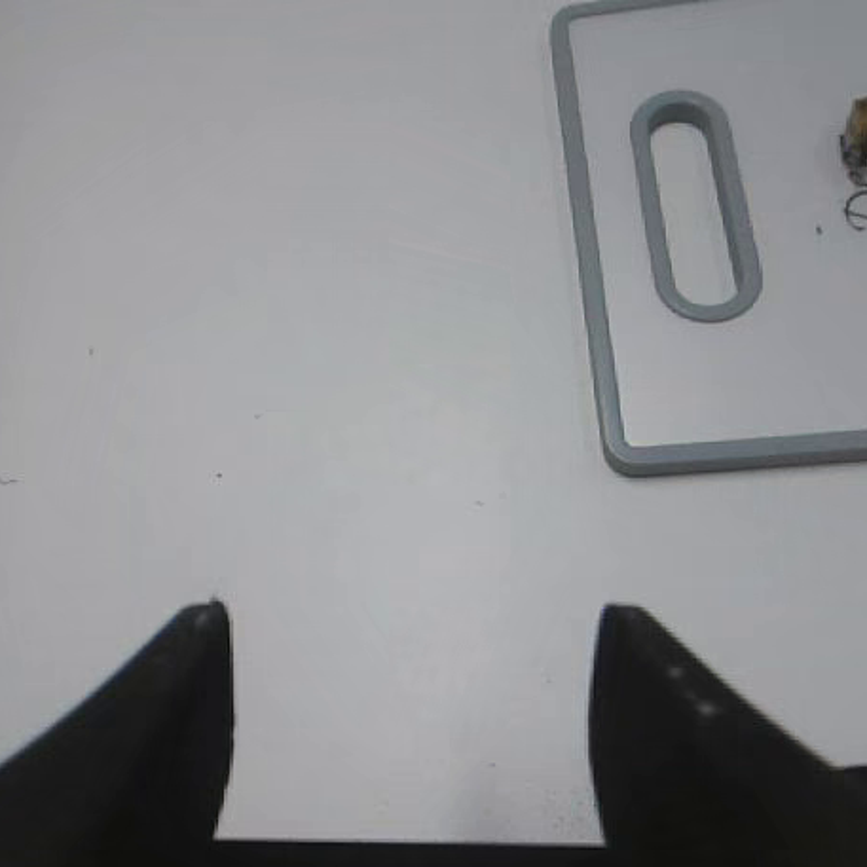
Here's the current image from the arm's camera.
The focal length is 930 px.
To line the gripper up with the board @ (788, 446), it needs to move fourteen centimetres to the right.
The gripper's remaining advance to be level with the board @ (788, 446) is twenty-one centimetres.
